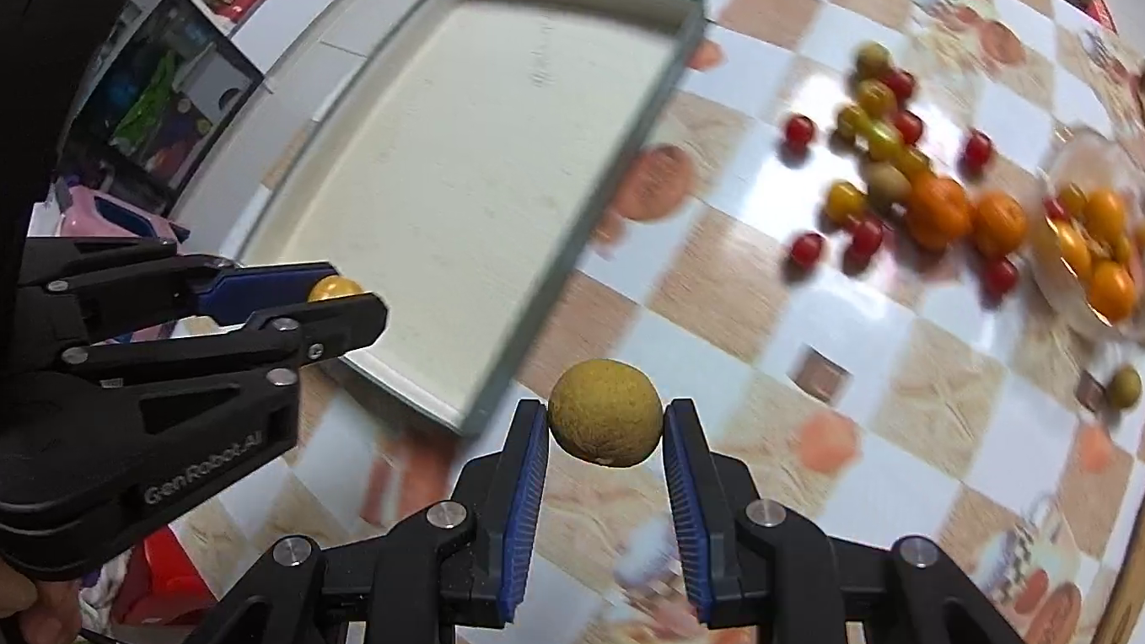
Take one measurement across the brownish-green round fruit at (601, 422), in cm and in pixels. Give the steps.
Physical size ~ 2.5 cm
Opposite edges: (591, 462), (619, 362)
Size in the image = sqrt((619 - 591)**2 + (462 - 362)**2) = 104 px
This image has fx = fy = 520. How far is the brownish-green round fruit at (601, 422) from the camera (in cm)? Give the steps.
Depth = focal length * physical size / size in the image = 520 * 2.5 / 104 = 12.5 cm
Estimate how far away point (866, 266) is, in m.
0.249
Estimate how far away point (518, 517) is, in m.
0.078
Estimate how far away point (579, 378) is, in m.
0.123
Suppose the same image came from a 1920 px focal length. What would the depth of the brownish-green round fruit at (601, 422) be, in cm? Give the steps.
Depth = focal length * physical size / size in the image = 1920 * 2.5 / 104 = 46.2 cm
